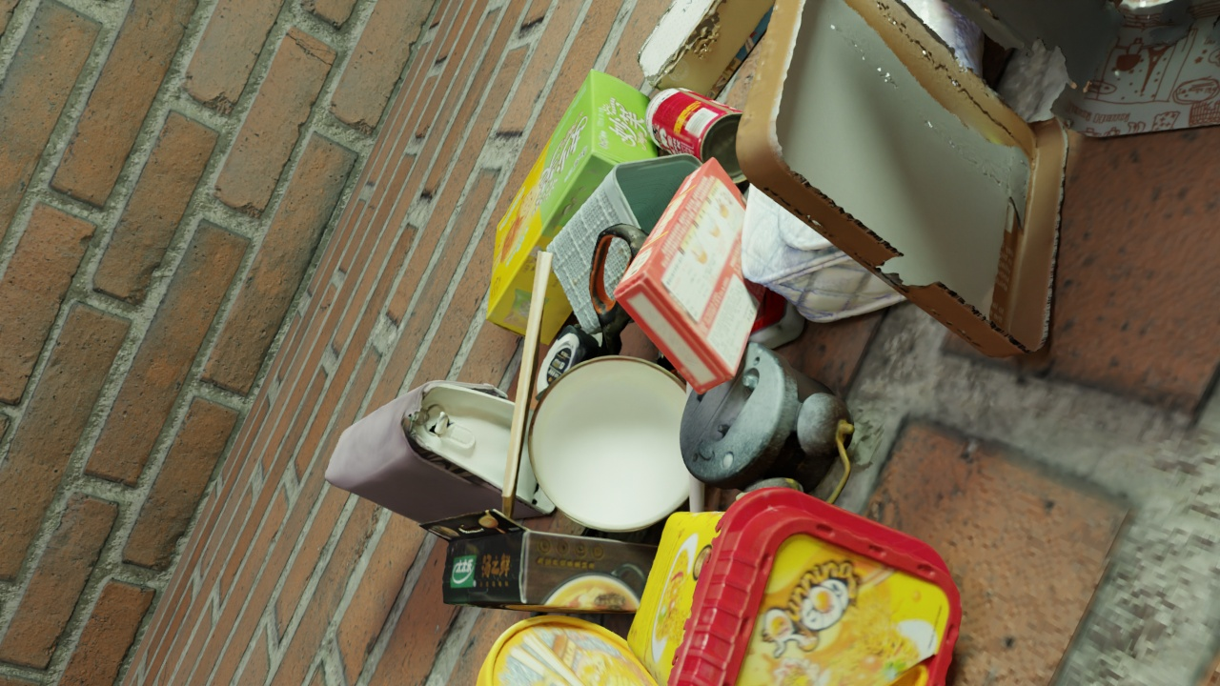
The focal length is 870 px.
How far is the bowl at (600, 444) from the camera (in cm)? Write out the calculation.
Endpoints: (609, 356), (609, 532)
Physical span ≈ 11.6 cm
Apparent span = 532 - 356 = 176 px
Distance = focal length · physical span / apparent span = 870 · 11.6 / 176 = 57.3 cm
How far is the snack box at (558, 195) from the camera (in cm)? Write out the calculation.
Endpoints: (631, 85), (499, 327)
Physical span ≈ 25.7 cm
Apparent span = √((631 - 499)² + (327 - 85)²) = 276 px
Distance = focal length · physical span / apparent span = 870 · 25.7 / 276 = 81.0 cm
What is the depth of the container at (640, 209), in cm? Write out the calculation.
Endpoints: (689, 154), (582, 328)
Physical span ≈ 14.9 cm
Apparent span = √((689 - 582)² + (328 - 154)²) = 204 px
Distance = focal length · physical span / apparent span = 870 · 14.9 / 204 = 63.5 cm
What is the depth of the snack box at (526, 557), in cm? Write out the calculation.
Endpoints: (427, 530), (656, 548)
Physical span ≈ 14.7 cm
Apparent span = √((656 - 427)² + (548 - 530)²) = 230 px
Distance = focal length · physical span / apparent span = 870 · 14.7 / 230 = 55.6 cm
